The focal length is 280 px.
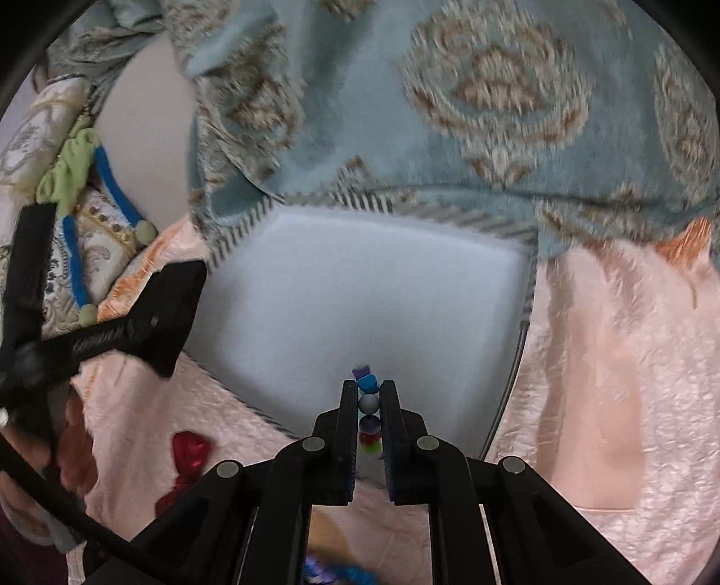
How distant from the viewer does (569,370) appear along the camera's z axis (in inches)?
5.71

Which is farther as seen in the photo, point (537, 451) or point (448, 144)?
point (448, 144)

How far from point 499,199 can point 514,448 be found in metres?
0.245

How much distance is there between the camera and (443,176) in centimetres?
26.3

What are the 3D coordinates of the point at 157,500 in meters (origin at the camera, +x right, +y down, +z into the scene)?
(-0.191, 0.169, 0.164)

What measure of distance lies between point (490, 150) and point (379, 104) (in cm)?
13.2

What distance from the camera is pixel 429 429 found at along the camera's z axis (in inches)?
6.59

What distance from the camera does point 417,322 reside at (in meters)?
0.216

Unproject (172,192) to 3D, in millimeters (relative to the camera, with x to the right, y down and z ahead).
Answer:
(-441, -294, 483)

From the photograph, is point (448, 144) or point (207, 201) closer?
point (448, 144)

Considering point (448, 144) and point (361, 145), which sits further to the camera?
point (361, 145)

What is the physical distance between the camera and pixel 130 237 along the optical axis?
1.773ft

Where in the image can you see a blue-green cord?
[76,263]

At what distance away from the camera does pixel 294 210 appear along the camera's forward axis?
34.4cm

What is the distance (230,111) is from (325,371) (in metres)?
0.358

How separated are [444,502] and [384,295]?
0.200m

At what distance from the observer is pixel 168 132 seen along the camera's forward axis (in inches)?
13.96

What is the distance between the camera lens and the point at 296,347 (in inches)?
9.07
